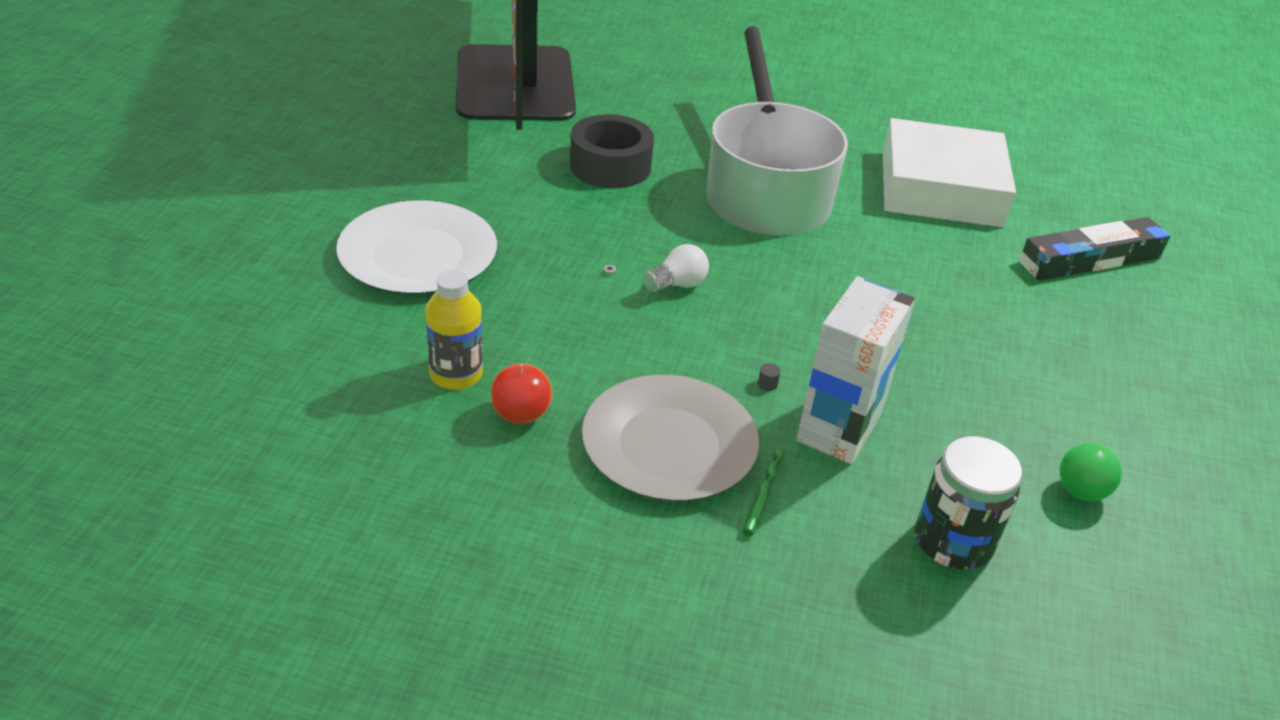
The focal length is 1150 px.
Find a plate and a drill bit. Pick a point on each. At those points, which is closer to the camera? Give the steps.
Plate: pixel (415, 245), depth ≈ 136.1 cm
Drill bit: pixel (762, 496), depth ≈ 108.4 cm
Compare the depths: 108.4 < 136.1
Answer: drill bit
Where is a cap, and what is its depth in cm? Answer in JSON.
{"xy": [769, 376], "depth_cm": 120.2}
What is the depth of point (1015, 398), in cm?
123.5
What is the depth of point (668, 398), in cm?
118.3
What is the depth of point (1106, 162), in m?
1.640
